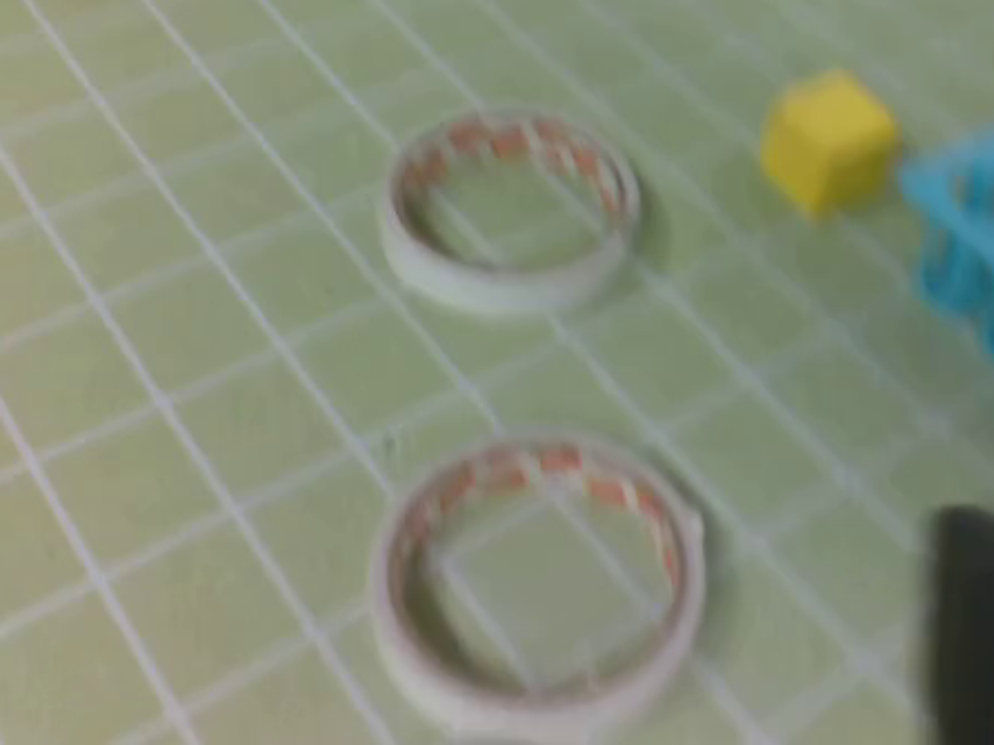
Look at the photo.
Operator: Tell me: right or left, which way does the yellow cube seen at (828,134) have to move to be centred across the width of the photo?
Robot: left
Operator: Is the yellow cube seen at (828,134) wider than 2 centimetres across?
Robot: yep
